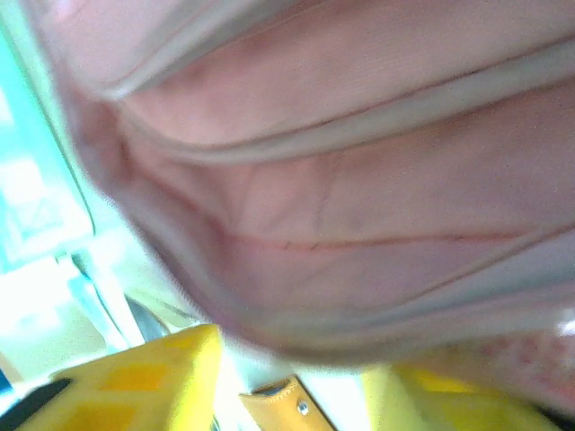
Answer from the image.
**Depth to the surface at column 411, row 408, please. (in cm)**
About 6.0 cm

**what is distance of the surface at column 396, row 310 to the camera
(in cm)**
About 7.9 cm

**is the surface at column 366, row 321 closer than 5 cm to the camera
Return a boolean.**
False

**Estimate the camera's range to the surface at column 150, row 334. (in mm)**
About 391 mm

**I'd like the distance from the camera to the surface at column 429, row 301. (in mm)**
About 75 mm

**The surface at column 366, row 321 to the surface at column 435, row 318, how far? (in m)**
About 0.016 m

